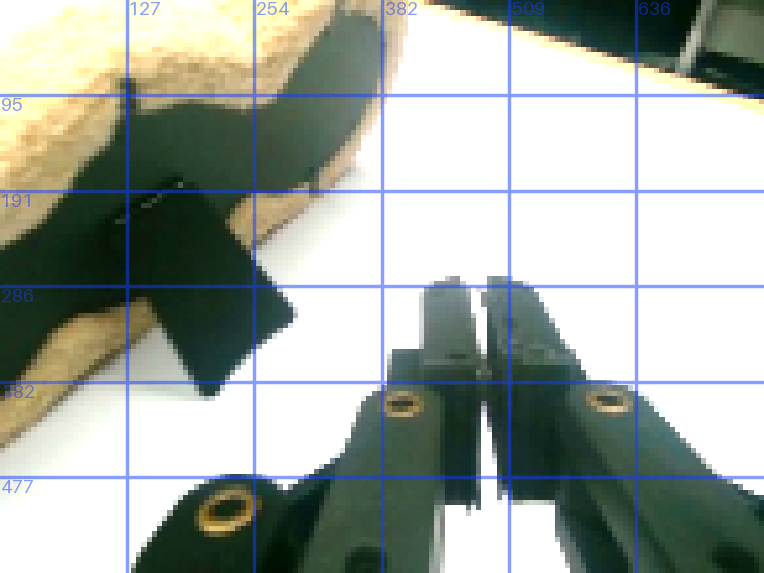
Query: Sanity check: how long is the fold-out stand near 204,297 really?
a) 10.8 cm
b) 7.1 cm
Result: b
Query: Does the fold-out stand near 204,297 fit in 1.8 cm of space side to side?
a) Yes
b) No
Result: b
